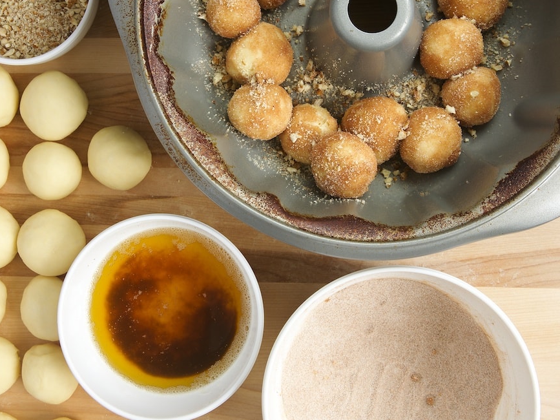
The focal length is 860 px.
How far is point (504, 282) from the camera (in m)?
0.499
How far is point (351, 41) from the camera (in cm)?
43.4
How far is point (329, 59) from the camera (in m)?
0.456
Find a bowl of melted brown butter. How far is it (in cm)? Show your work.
Location: (161, 317)
Edge pixels: (130, 218), (190, 417)
Size in the image = √((190 - 130)² + (417 - 218)²) = 208 px
True size ≈ 12.1 cm
Depth = focal length × true size / size in the image = 860 × 12.1 / 208 = 50.0 cm
